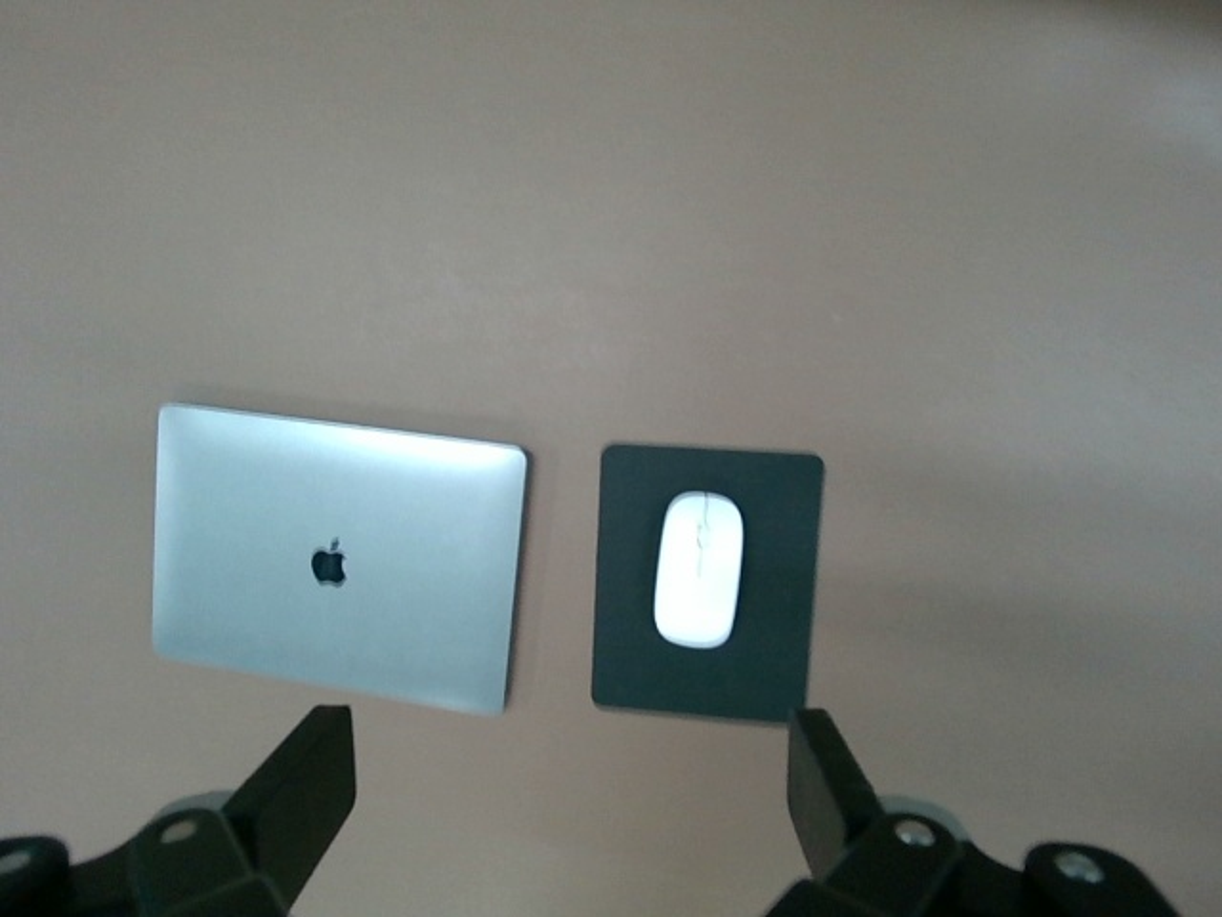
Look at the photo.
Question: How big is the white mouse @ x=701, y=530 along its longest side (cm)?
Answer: 11.3 cm or so.

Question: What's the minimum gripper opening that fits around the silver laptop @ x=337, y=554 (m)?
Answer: Something like 0.211 m.

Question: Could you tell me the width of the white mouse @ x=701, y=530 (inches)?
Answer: The white mouse @ x=701, y=530: about 2.3 in.

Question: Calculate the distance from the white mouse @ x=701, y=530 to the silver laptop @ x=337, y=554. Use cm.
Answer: ~28.8 cm

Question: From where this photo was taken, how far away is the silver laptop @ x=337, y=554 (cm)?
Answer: That's 58.3 cm.

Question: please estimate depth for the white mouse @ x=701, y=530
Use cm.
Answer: Roughly 53.2 cm.

